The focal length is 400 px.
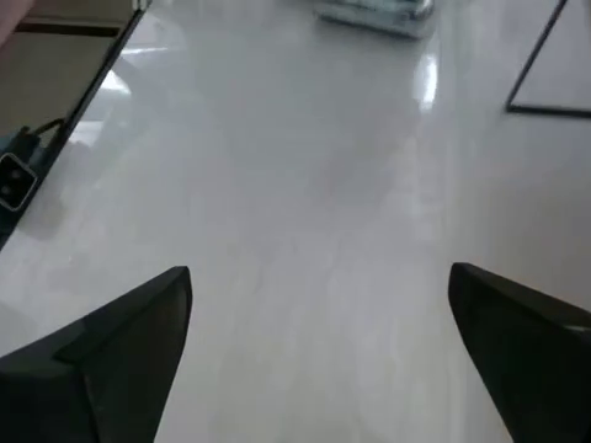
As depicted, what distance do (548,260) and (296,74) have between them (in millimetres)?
319

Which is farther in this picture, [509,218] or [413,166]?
[413,166]

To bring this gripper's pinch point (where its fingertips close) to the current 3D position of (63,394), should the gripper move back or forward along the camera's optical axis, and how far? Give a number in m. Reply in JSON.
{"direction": "back", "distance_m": 0.057}

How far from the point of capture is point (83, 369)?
0.185 feet

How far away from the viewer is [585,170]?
372mm

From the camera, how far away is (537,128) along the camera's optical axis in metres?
0.400

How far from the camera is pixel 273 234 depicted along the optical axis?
0.362 m

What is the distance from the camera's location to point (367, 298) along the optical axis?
1.072 ft

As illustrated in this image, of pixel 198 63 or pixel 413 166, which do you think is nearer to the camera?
pixel 413 166

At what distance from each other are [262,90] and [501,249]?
297mm

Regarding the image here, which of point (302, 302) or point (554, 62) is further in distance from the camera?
point (554, 62)

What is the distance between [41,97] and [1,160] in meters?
1.564

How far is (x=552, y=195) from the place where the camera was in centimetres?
36.1

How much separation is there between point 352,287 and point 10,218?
33.8 cm

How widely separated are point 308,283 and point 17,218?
0.980ft

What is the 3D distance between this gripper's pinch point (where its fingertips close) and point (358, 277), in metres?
0.233

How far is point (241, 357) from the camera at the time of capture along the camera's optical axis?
310 mm

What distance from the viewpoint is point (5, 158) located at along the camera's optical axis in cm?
36.4

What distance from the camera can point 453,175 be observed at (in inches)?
14.94

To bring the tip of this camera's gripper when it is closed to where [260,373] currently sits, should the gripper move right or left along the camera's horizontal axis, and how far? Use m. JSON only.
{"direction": "left", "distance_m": 0.034}

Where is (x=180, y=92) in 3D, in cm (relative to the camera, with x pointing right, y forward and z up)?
(-13.6, 46.4, 15.2)

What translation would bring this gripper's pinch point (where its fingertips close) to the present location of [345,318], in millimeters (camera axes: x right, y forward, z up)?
(33, 211, -59)

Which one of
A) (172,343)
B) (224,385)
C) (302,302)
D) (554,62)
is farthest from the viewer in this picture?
(554,62)

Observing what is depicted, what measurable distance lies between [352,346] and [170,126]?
303 millimetres

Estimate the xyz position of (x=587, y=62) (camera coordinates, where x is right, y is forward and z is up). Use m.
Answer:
(0.318, 0.439, 0.173)

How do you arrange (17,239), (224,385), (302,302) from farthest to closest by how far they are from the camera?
1. (17,239)
2. (302,302)
3. (224,385)

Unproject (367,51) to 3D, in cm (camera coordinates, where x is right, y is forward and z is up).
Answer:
(8.5, 47.4, 20.2)
